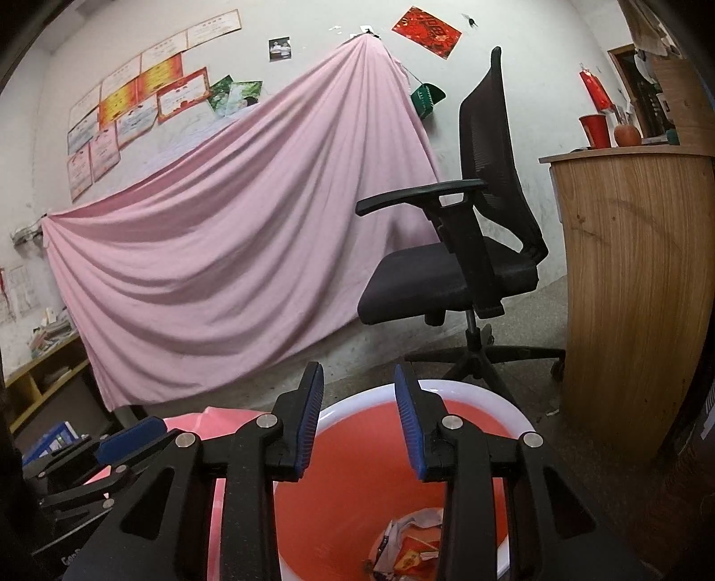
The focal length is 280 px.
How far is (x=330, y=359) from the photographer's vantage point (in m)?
1.202

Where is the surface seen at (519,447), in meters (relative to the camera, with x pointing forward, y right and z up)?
(0.064, 0.051, -0.046)

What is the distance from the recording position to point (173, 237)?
0.921m

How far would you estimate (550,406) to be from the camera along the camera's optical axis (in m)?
0.649

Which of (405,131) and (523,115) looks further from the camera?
(523,115)

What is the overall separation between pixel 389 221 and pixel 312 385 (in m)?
1.004

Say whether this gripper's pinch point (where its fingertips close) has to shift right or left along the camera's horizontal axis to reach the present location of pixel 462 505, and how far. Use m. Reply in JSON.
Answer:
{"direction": "right", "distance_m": 0.023}

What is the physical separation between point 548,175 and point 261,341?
171.0 cm

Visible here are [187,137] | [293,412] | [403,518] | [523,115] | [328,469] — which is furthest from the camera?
[523,115]

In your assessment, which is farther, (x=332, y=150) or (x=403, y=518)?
(x=332, y=150)

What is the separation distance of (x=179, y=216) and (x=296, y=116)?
0.609m

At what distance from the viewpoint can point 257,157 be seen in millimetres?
908

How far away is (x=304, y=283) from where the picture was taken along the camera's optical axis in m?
1.033

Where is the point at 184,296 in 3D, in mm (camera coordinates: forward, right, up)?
(954, -683, 6)

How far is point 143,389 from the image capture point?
94.2 cm

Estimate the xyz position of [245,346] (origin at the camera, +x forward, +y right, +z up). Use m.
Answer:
(1.041, -0.442, -0.195)

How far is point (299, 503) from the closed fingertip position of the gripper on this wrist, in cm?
23.4

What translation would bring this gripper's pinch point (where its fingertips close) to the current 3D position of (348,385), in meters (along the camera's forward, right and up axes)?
(1.051, -0.028, -0.350)

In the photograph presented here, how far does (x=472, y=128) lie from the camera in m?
0.695

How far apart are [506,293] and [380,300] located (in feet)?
0.885

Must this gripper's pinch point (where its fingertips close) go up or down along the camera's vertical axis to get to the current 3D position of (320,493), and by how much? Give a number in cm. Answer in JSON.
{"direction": "down", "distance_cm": 20.3}

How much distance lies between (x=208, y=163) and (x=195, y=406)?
3.670 feet

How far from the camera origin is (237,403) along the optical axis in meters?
1.175

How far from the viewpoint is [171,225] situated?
899 millimetres

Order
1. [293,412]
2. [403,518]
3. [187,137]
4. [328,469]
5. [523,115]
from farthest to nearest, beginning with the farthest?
[523,115] > [187,137] > [403,518] > [328,469] > [293,412]

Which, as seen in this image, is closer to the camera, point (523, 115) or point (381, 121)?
point (381, 121)

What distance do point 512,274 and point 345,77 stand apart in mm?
1026
